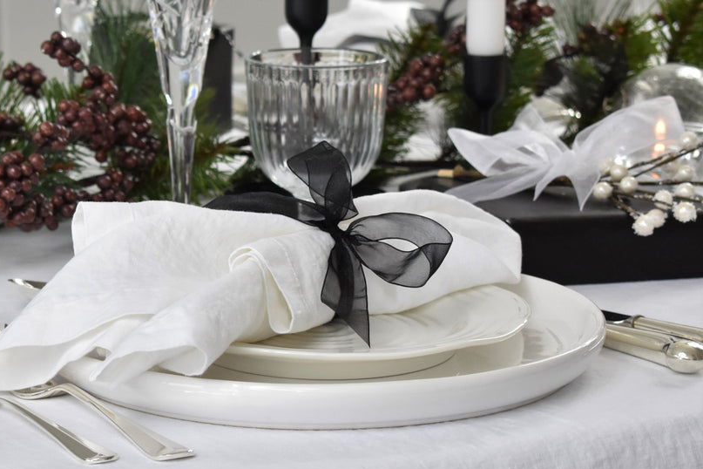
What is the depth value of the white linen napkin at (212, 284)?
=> 73.4 cm
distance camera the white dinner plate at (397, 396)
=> 69.6 cm
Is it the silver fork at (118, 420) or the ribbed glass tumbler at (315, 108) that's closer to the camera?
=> the silver fork
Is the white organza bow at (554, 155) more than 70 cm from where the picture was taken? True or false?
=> true
